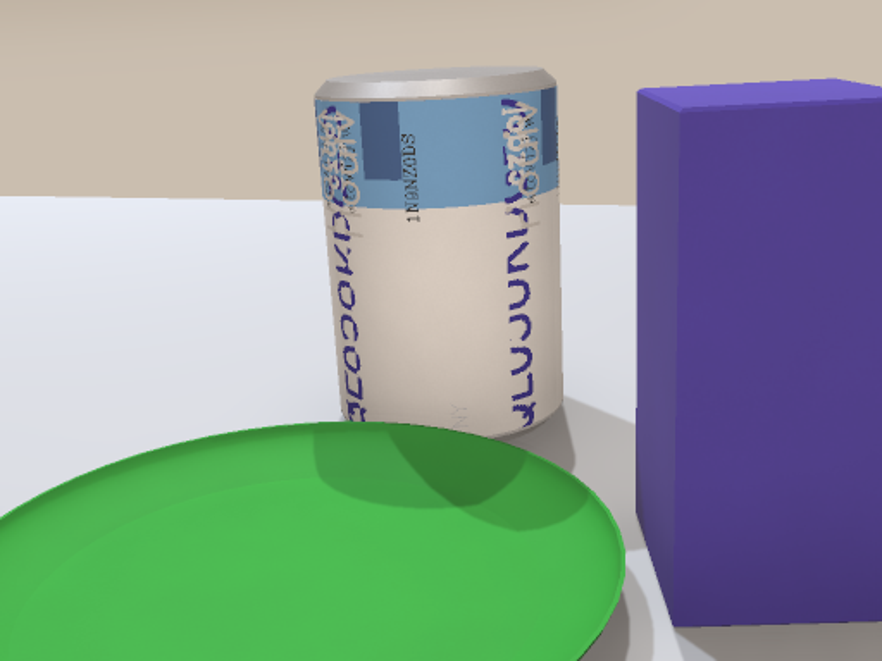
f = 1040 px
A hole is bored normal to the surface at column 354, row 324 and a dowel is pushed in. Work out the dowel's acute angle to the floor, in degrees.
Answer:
0°
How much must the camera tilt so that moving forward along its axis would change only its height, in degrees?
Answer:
73°
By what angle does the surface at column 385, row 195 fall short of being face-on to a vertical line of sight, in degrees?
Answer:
90°
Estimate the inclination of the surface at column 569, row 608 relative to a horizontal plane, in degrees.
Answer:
21°
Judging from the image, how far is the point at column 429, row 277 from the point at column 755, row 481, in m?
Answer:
0.12 m
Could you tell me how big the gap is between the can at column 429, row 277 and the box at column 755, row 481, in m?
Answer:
0.06 m
